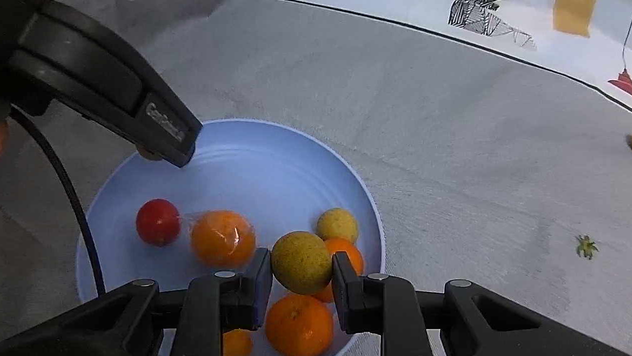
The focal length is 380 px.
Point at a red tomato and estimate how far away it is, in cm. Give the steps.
Pixel: (158, 222)
Edges: (158, 198), (158, 247)
Apparent size = 247 - 198 = 49 px
Physical size ≈ 3.2 cm
Distance from the camera = focal length × physical size / apparent size = 380 × 3.2 / 49 = 24.8 cm
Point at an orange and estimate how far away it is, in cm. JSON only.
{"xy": [299, 327], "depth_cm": 18.7}
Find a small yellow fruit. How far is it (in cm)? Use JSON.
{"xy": [338, 225], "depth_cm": 23.3}
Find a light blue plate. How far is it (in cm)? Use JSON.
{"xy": [257, 156], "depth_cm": 27.9}
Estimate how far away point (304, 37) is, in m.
0.390
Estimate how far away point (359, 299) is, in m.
0.098
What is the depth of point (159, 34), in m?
0.363
